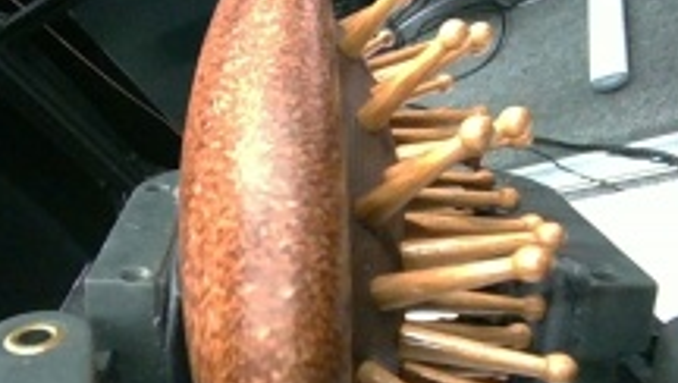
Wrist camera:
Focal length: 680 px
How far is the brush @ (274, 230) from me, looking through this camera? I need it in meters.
0.064
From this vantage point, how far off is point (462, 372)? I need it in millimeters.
84
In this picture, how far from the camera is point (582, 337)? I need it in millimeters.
81
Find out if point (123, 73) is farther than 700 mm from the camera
Yes.
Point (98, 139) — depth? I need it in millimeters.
1454
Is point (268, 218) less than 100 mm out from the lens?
Yes.
